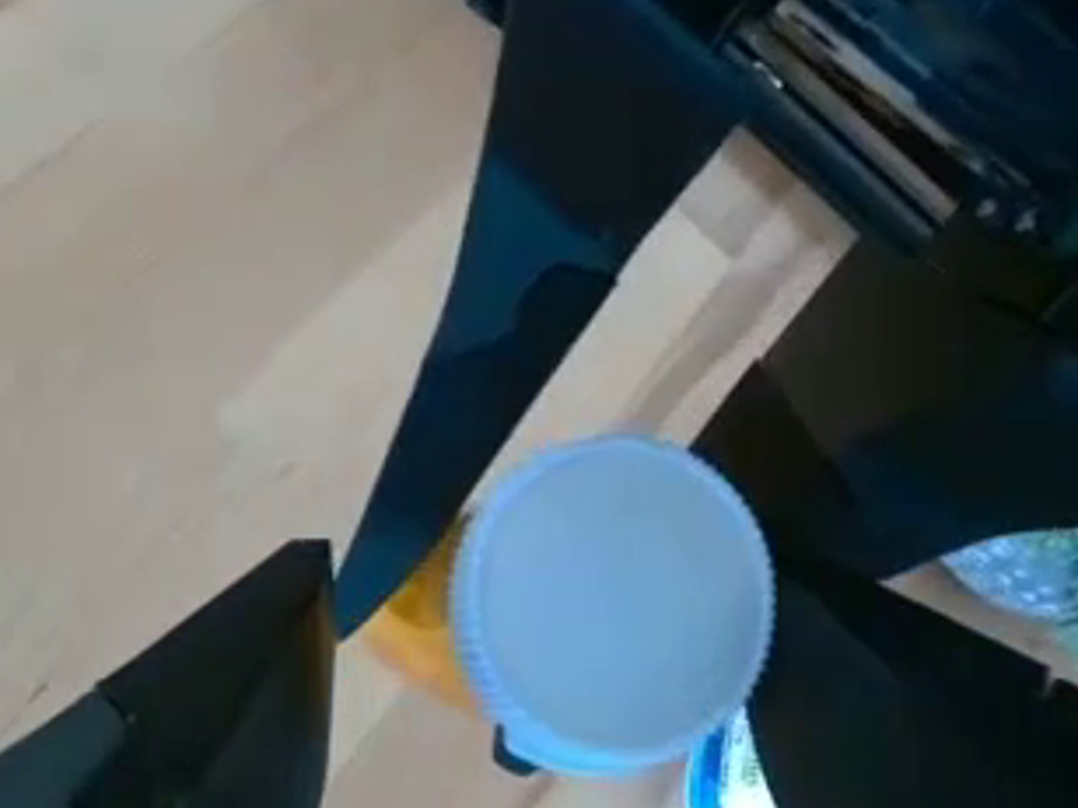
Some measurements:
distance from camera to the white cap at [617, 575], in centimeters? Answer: The depth is 9.3 centimeters.
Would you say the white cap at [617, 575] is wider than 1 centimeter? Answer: Yes
